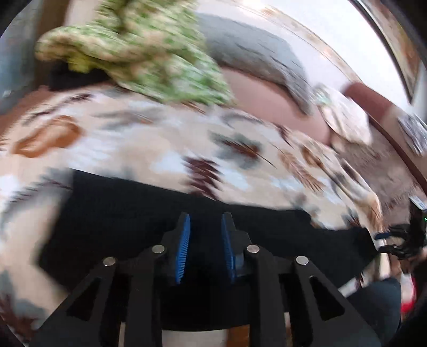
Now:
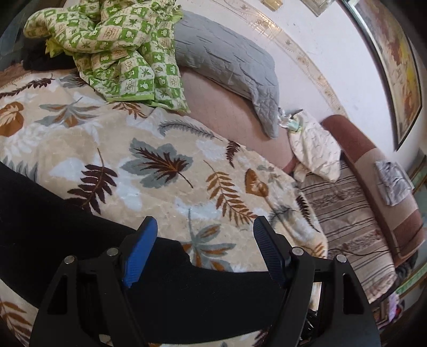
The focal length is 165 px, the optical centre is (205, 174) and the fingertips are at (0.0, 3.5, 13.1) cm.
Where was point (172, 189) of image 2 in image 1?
[262, 168]
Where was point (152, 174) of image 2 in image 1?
[241, 159]
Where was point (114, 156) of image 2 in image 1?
[203, 149]
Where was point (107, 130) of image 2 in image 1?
[184, 127]
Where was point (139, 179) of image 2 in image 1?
[235, 164]
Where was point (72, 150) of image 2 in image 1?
[163, 148]
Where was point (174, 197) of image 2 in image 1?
[267, 175]
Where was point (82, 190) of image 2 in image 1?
[195, 182]
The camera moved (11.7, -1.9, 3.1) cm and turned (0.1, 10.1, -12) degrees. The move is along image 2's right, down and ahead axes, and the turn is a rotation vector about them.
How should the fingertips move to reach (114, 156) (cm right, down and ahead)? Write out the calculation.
Match in image 1: (203, 149)
Lens distortion: too large to triangulate
Depth by eye ≈ 26.2 cm
Right of the camera ≈ -16.2 cm
Down from the camera ≈ -3.2 cm
Offset = (right, down, depth) − fingertips = (-16.2, -3.2, 26.2) − (0.0, 3.5, 13.1) = (-16.2, -6.7, 13.1) cm
Would closing now pinch that exact spot? no
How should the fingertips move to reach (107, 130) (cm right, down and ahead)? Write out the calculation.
Match in image 1: (184, 127)
Lens distortion: too large to triangulate
Depth by eye ≈ 27.2 cm
Right of the camera ≈ -19.0 cm
Down from the camera ≈ -8.5 cm
Offset = (right, down, depth) − fingertips = (-19.0, -8.5, 27.2) − (0.0, 3.5, 13.1) = (-19.0, -12.0, 14.1) cm
Would closing now pinch that exact spot? no
